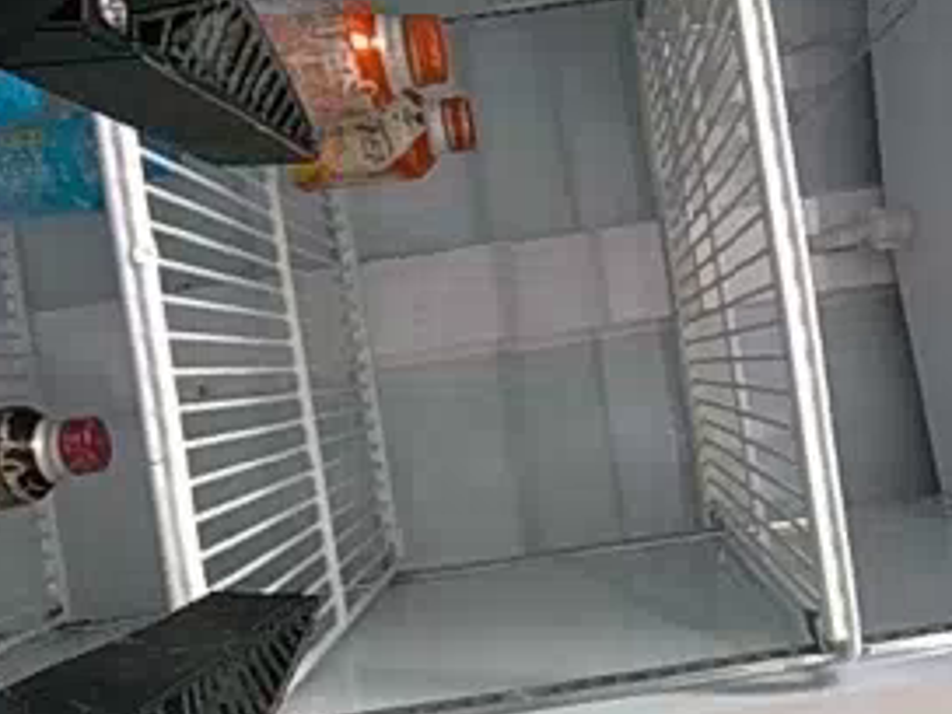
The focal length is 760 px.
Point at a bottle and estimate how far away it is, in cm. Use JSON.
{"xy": [22, 449], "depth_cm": 48.0}
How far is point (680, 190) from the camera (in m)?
0.594
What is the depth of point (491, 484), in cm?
68.5
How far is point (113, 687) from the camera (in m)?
0.123
